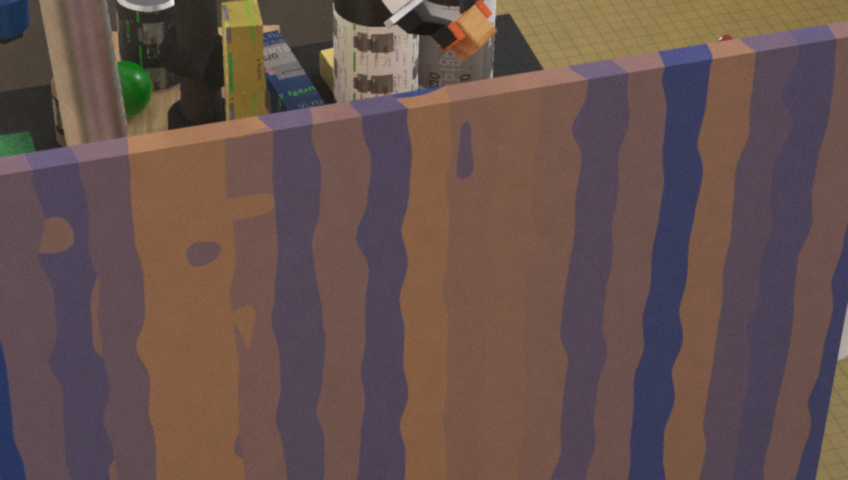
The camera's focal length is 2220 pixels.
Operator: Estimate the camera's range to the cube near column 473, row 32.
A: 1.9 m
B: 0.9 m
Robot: A
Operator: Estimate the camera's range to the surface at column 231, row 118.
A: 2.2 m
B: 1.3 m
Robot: A
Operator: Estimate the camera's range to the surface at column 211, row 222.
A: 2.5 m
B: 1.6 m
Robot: B
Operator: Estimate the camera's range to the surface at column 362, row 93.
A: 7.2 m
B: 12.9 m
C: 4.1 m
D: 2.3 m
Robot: D
